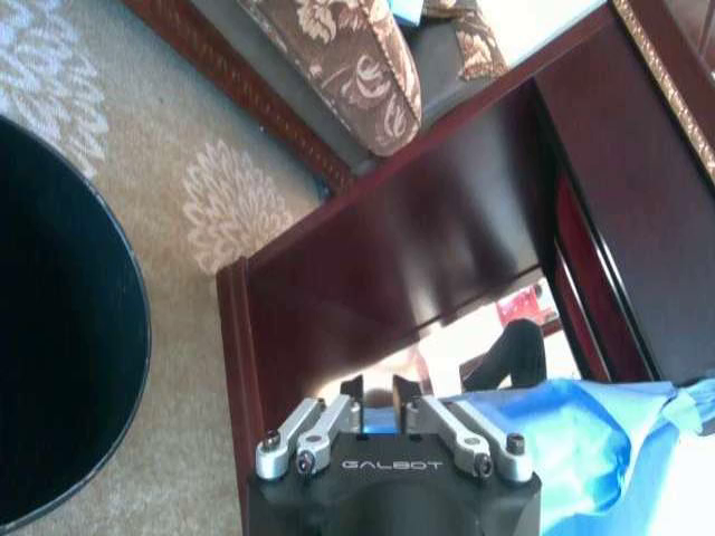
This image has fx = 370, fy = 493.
(1) Is the bin @ <56, 334> more than 0.56 m from where the picture was taken? Return a boolean.
Solution: false
(2) Is the point at <209, 173> more than 2 m from where the picture was taken? Return a boolean.
Solution: false
(3) Is the point at <259, 42> more than 0.38 m from where the picture was taken? Return a boolean.
Solution: true
(4) Is the point at <683, 111> more than 0.3 m from where the picture was taken? Return a boolean.
Solution: true
(5) Is the point at <608, 463> more than 0.2 m from where the picture was taken? Return a boolean.
Solution: true
(6) Is the point at <385, 36> more than 0.56 m from where the picture was taken? Return a boolean.
Solution: true
